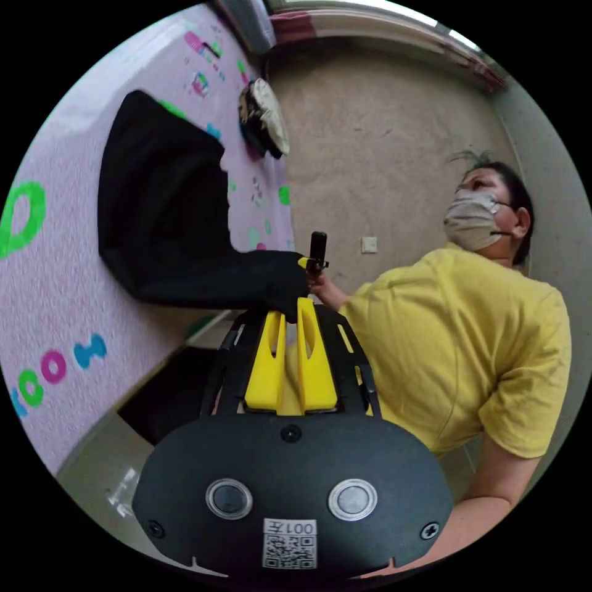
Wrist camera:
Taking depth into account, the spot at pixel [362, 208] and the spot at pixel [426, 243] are 533 mm apart.
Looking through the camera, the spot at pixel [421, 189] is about 852 mm away.
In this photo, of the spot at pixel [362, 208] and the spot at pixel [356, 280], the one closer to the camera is the spot at pixel [362, 208].
